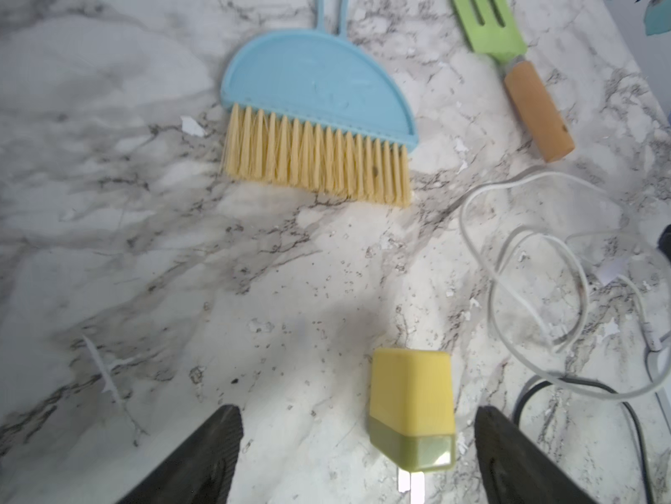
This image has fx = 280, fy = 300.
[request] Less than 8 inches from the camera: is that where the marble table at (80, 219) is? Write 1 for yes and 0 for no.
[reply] 1
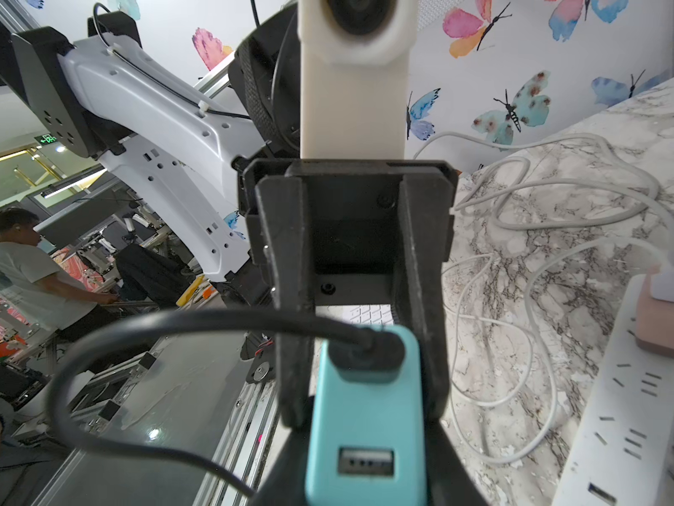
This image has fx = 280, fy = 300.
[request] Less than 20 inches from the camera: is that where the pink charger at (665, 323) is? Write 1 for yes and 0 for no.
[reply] 1
